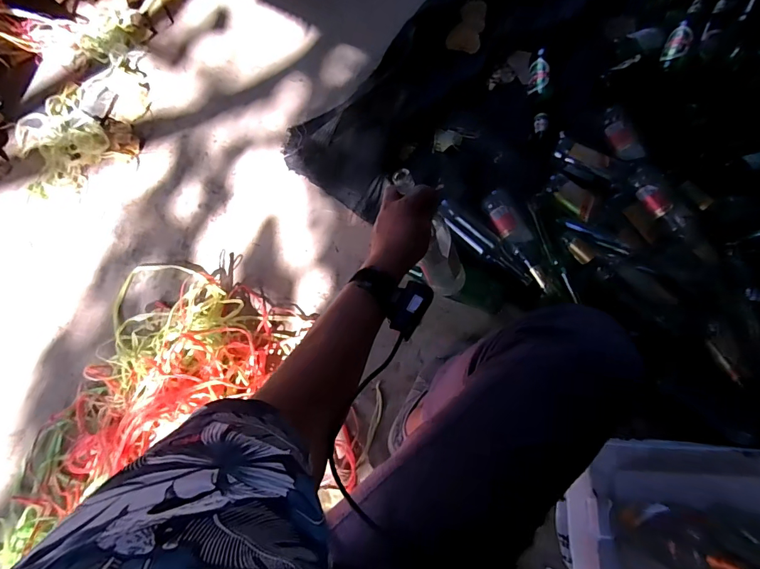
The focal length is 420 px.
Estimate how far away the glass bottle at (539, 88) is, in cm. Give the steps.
Opposite edges: (539, 49), (538, 138)
Actual span ≈ 23.5 cm
Apparent span = √((539 - 538)² + (138 - 49)²) = 89 px
Distance = focal length × actual span / apparent span = 420 × 23.5 / 89 = 110.9 cm
